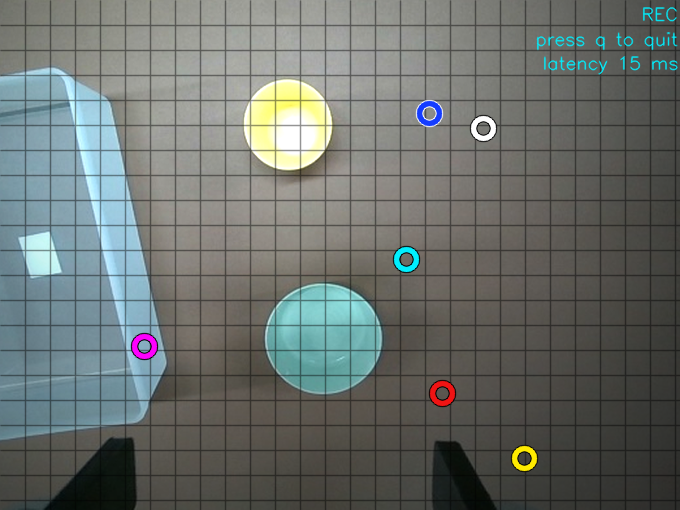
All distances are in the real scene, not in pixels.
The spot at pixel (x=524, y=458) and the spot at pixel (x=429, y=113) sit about 41.3 cm from each other.
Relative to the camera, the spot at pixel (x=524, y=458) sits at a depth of 60.0 cm.
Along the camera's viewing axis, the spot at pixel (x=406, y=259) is 54.8 cm out.
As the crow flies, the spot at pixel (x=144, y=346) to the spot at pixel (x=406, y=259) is 28.4 cm.
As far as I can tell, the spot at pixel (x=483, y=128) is 52.4 cm from the camera.
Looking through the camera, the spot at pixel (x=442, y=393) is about 58.0 cm away.
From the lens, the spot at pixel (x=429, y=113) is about 51.9 cm away.
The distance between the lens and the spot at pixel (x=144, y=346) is 49.2 cm.
